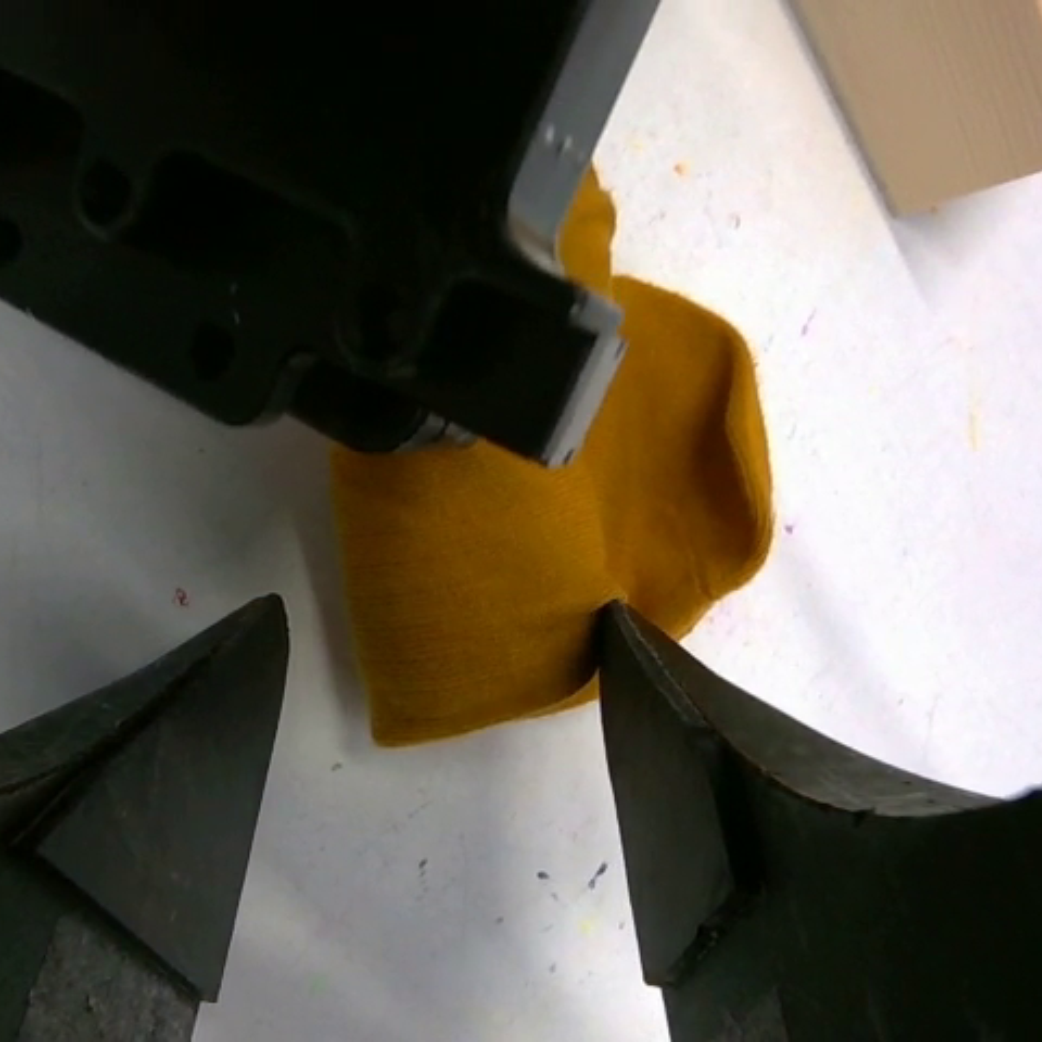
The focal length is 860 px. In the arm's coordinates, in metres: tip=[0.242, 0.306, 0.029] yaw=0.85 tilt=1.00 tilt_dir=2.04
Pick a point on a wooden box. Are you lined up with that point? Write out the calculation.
Wooden box: pixel (964, 96)
Where the gripper would land if it went straight down: (438, 622)
Error right in the picture ≈ 0.148 m
Error up in the picture ≈ 0.129 m
Picture right, in the arm's axes = (cos(yaw), sin(yaw)) = (cos(0.85), sin(0.85)) = (0.660, 0.751)
Picture up, in the arm's axes = (-sin(yaw), cos(yaw)) = (-0.751, 0.660)
Move = error right * picture right + error up * picture up = 0.148 * (0.660, 0.751) + 0.129 * (-0.751, 0.660) = (0.001, 0.196) m
New position = tip + move = (0.242, 0.306) + (0.001, 0.196) = (0.243, 0.502) m
Length of the move = sqrt(0.001^2 + 0.196^2) = 0.196 m
Lined up (within 0.02 m)? 0.196 >= 0.02, so no
